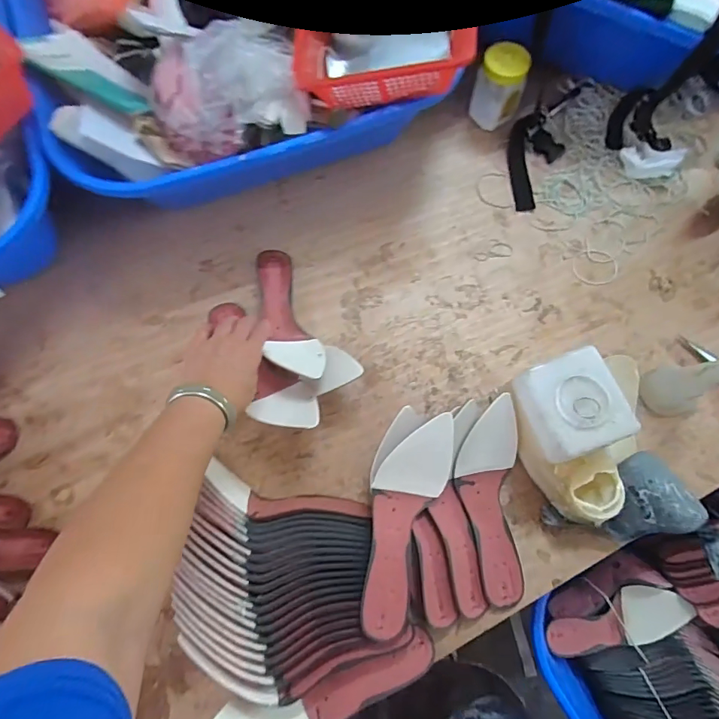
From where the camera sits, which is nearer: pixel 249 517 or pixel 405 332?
pixel 249 517

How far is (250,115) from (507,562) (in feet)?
2.142

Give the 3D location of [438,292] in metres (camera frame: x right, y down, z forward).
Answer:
(0.124, -0.105, 0.691)

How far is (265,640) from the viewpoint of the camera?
1.567 feet

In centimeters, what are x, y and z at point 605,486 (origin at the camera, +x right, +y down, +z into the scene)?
(31.2, 16.2, 56.1)

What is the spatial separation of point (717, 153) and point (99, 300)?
3.494ft

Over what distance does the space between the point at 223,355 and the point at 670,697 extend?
843mm

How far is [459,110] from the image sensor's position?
789 mm

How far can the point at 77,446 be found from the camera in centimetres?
61.0

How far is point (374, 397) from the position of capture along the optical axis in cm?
64.1

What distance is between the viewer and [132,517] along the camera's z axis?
0.295 meters

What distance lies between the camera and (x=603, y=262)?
702mm

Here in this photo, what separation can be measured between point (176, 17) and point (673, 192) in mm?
853

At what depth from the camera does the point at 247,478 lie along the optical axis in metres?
0.604

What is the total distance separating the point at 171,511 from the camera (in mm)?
326

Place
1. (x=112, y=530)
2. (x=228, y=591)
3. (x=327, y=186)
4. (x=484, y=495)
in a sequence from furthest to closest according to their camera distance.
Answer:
(x=327, y=186)
(x=484, y=495)
(x=228, y=591)
(x=112, y=530)

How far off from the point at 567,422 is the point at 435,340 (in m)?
0.226

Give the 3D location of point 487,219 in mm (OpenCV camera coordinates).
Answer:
(214, -234, 737)

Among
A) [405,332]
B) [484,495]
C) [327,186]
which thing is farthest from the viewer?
[327,186]

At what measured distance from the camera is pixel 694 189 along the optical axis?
2.439 ft

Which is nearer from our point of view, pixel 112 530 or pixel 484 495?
pixel 112 530

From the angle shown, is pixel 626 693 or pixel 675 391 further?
pixel 626 693

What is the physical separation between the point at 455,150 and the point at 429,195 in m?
0.104
